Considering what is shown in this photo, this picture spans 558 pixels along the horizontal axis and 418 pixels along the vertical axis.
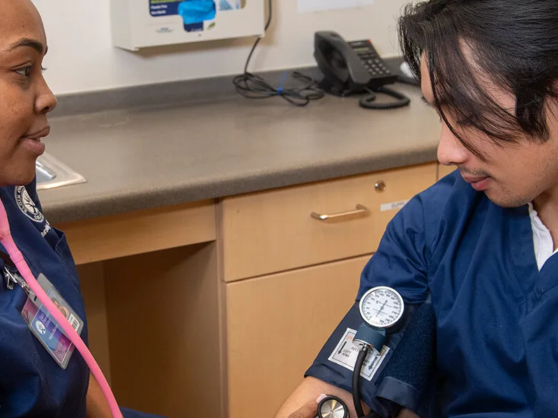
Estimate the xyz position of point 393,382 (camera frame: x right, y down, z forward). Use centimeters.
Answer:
(14, 22, 119)

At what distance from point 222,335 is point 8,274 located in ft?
2.61

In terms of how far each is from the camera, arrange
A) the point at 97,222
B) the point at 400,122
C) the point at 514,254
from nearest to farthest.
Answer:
1. the point at 514,254
2. the point at 97,222
3. the point at 400,122

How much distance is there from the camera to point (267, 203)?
1.71 meters

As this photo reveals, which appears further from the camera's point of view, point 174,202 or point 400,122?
point 400,122

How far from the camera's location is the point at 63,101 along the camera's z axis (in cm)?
209

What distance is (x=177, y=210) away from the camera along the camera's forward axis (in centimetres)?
166

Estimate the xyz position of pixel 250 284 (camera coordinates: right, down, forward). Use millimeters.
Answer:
(-55, 146, 1762)

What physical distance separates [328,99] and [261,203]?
617mm

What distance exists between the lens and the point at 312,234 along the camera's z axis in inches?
70.3

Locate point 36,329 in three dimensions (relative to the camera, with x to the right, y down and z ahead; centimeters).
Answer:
(-28, 14, 105)

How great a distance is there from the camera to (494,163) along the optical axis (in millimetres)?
1120

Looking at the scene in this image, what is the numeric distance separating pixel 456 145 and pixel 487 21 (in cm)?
16

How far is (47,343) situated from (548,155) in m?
0.63

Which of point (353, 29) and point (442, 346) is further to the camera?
point (353, 29)

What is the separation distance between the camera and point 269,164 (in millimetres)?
1695

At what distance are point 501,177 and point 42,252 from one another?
60 centimetres

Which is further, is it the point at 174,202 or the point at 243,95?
the point at 243,95

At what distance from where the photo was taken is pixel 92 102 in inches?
84.0

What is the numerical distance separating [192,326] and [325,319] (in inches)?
10.9

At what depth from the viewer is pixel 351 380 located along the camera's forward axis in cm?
124

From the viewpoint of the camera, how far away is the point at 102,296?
7.25ft

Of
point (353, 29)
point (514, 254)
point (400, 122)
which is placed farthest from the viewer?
point (353, 29)
